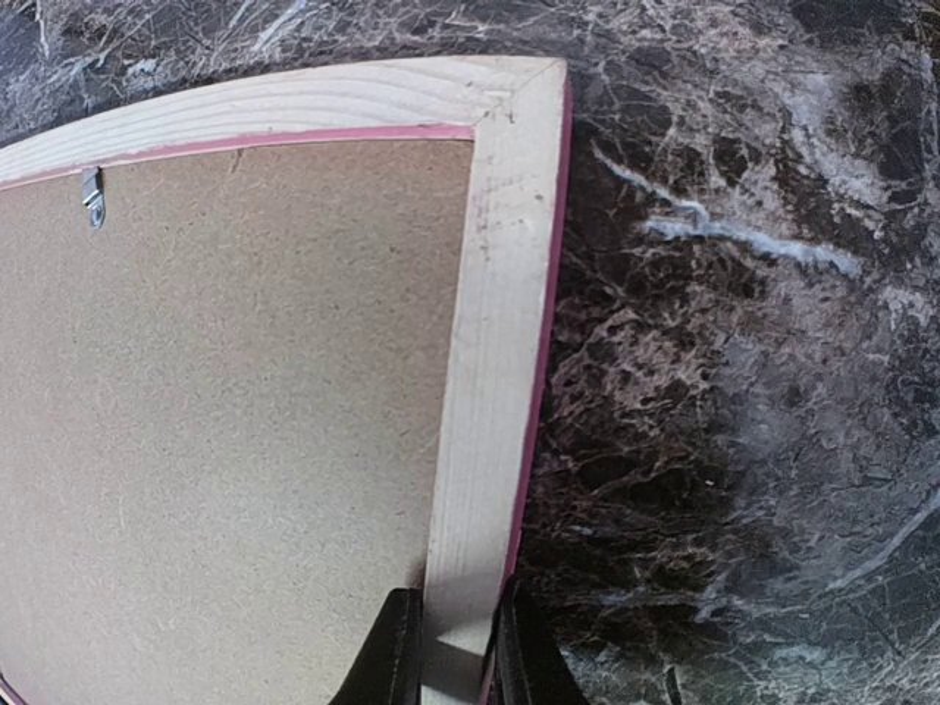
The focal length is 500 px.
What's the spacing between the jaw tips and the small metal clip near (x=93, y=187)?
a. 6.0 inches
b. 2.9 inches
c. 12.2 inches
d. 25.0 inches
a
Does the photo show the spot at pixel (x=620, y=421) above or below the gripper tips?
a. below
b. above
b
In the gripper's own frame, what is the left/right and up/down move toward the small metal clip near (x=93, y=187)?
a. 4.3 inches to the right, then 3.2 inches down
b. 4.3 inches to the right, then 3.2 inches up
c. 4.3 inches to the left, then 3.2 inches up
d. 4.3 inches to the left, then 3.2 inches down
c
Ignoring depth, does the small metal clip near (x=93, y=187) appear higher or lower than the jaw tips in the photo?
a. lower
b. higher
b
